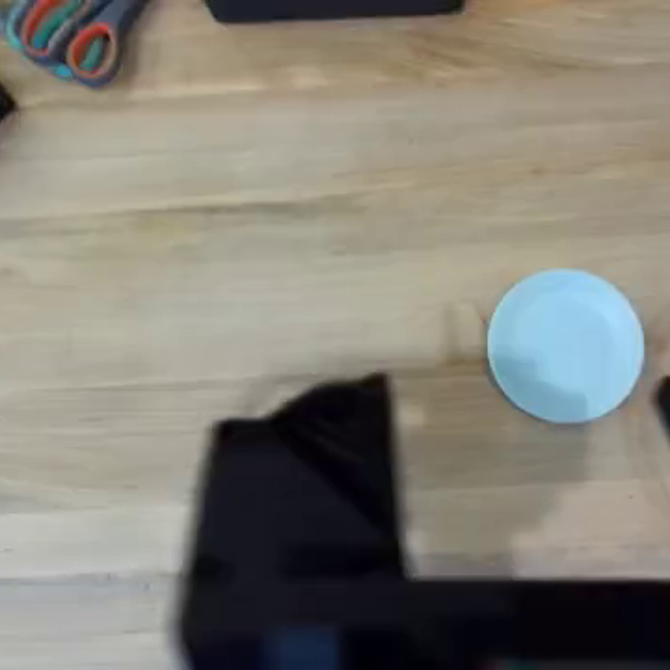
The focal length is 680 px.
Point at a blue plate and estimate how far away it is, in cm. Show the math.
Position in the image: (564, 328)
Edges: (488, 346), (643, 346)
Apparent size = 643 - 488 = 155 px
Real size ≈ 11.3 cm
Distance from the camera = focal length · real size / apparent size = 680 · 11.3 / 155 = 49.6 cm
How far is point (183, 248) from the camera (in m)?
0.53
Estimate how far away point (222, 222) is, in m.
0.53
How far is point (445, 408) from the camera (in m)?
0.51
